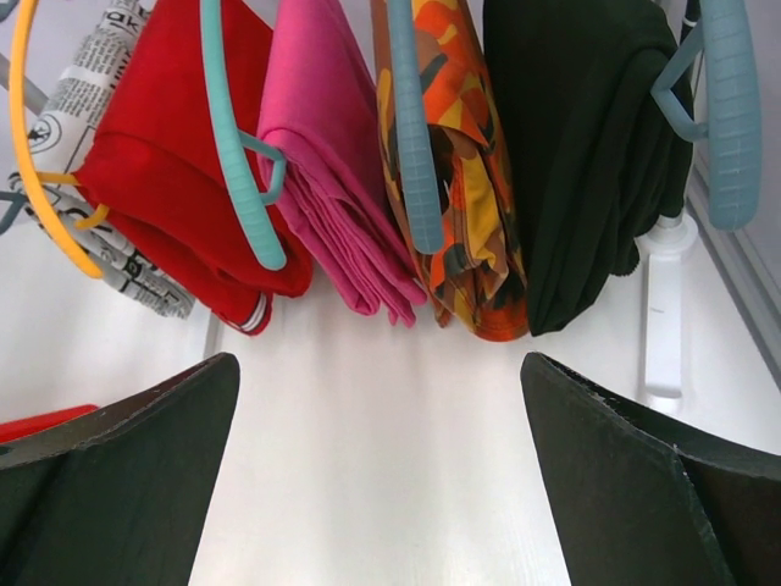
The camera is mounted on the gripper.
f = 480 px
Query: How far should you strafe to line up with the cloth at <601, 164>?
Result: Something like 11.2 centimeters right.
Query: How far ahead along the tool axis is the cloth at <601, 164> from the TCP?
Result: Around 12.8 centimeters forward.
